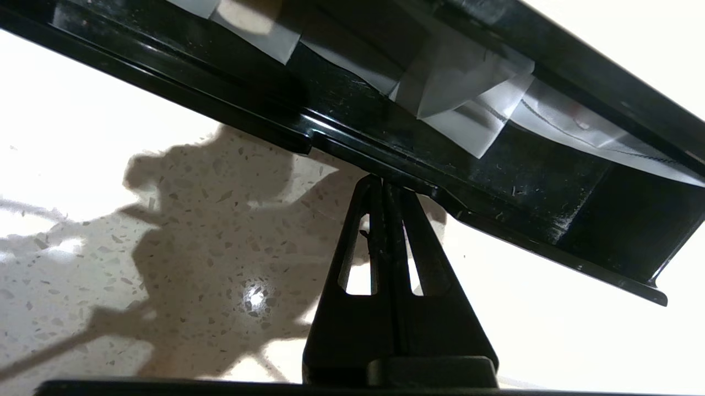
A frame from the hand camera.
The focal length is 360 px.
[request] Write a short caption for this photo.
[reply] A black gripper reaches toward a black tray holding pale, translucent wrappers on a speckled surface.
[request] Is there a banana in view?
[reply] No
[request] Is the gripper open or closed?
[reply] It looks closed
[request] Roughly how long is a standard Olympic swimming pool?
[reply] 50 metres
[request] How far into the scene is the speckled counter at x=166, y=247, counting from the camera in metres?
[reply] about 0.146 metres
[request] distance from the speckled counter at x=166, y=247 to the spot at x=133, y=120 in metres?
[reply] about 0.052 metres
